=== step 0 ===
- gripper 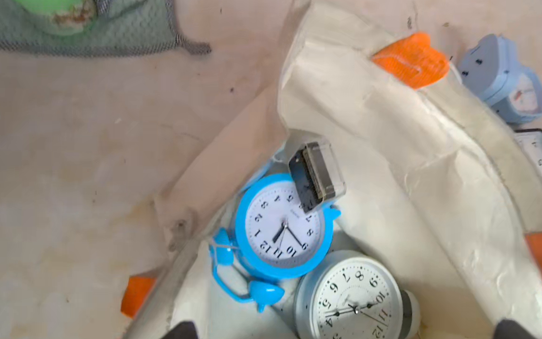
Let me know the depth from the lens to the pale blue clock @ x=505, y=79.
38.6 cm.
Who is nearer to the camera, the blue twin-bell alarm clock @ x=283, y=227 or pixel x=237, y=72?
The blue twin-bell alarm clock @ x=283, y=227.
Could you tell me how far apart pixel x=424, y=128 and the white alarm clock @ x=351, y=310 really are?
19.6 cm.
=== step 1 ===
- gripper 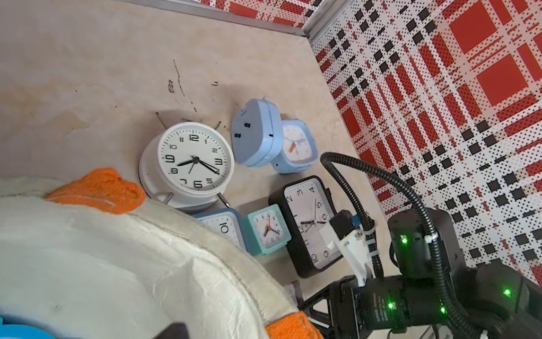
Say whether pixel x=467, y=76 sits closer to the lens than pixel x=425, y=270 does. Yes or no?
No.
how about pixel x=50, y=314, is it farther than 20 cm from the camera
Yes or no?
Yes.
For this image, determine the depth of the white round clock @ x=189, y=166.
46.9 cm.
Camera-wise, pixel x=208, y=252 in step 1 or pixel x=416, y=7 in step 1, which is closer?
Pixel x=208, y=252 in step 1.
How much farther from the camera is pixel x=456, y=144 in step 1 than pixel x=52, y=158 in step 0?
22.3 cm.
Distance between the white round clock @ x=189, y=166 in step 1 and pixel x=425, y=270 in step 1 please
32.8 cm.
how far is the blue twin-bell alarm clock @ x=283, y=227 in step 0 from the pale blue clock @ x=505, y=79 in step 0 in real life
36.2 cm.
